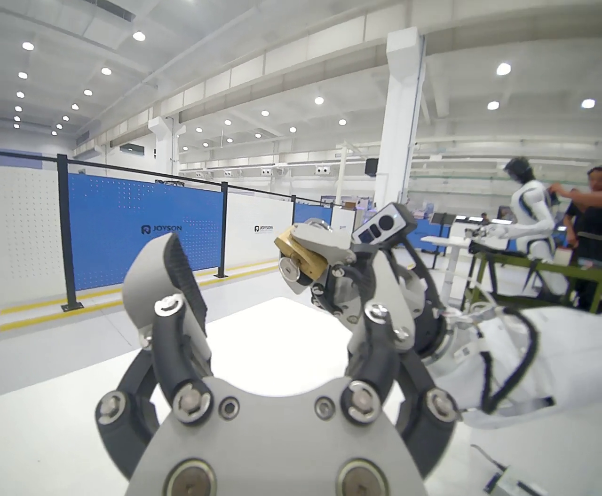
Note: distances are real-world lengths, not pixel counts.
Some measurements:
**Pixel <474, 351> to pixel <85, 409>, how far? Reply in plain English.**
distance from pixel <474, 351> to pixel <85, 409> is roughly 0.51 m

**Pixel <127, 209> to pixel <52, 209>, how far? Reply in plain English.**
distance from pixel <127, 209> to pixel <52, 209> is roughly 0.50 m

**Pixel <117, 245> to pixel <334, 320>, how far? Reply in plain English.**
distance from pixel <117, 245> to pixel <334, 320> is roughly 2.00 m

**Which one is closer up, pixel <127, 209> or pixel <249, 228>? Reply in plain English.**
Looking at pixel <127, 209> and pixel <249, 228>, the camera sits closer to pixel <127, 209>.

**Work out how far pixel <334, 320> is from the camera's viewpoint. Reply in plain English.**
As far as I can tell, pixel <334, 320> is 0.71 m from the camera.

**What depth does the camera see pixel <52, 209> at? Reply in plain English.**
The z-distance from the camera to pixel <52, 209> is 1.50 m.

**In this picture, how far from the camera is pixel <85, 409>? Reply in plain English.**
Pixel <85, 409> is at a depth of 0.32 m.

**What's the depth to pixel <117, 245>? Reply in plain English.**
The range from the camera to pixel <117, 245> is 1.88 m.

